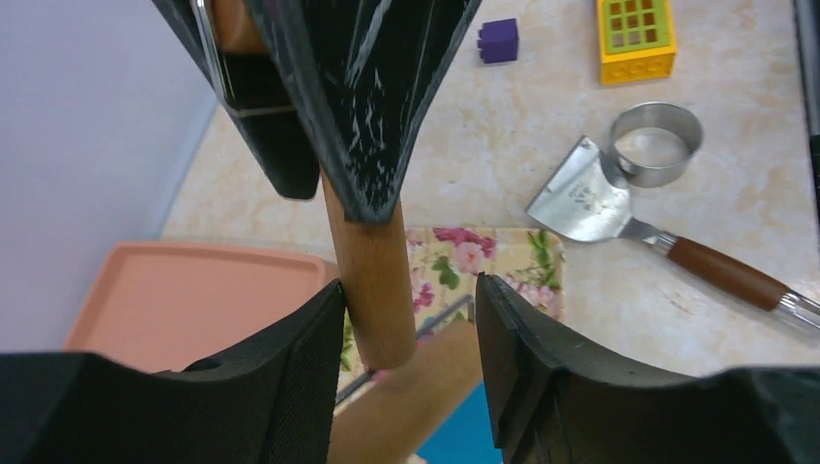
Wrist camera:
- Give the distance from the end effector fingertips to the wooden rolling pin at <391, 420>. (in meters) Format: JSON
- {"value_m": 0.046}
